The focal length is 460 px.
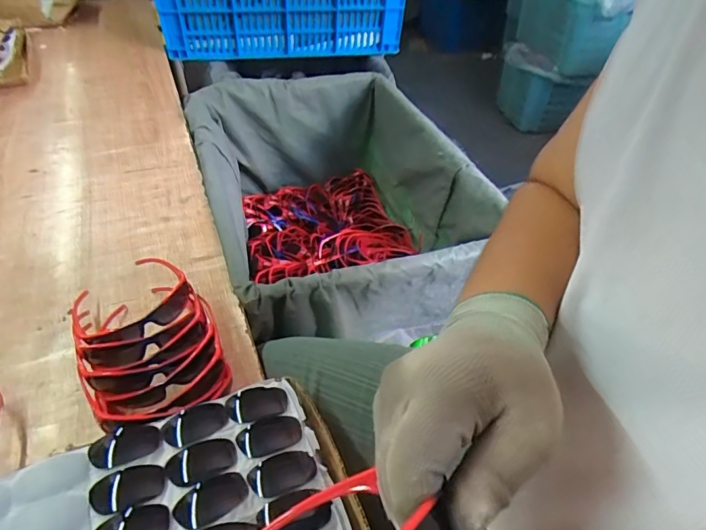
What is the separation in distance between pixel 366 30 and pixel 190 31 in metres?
0.51

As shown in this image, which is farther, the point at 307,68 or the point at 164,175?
the point at 307,68

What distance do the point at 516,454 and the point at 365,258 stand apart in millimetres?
783

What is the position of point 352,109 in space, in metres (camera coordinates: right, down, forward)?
(-0.003, -0.422, 1.243)

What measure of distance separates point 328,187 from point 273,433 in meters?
0.94

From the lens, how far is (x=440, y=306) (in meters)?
0.75

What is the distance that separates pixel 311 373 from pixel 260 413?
0.234 ft

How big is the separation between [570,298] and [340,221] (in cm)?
100.2

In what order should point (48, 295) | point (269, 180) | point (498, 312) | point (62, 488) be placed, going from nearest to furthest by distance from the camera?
point (498, 312) < point (62, 488) < point (48, 295) < point (269, 180)

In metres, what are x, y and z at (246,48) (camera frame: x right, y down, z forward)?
(-0.328, -0.663, 1.407)

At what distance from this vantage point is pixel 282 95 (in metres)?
1.14

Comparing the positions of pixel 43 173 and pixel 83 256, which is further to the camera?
pixel 43 173

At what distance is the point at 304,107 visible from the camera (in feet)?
3.90

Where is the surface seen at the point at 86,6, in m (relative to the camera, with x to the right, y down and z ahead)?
(-0.694, -0.674, 1.194)

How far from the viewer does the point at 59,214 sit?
71.3cm

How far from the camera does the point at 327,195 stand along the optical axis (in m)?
1.31

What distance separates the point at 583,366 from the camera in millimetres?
271

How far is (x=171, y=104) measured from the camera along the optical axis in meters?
1.04

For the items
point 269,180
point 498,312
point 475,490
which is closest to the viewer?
point 475,490

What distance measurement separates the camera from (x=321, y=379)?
48.9 centimetres

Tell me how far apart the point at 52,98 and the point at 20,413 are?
29.99 inches

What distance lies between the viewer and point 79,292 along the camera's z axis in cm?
59.9
